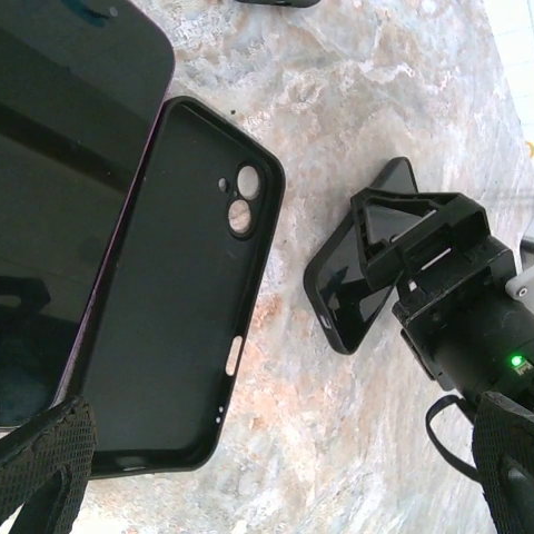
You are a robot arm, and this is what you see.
max dimension of the black phone case @ (x=176, y=292): 15 centimeters.
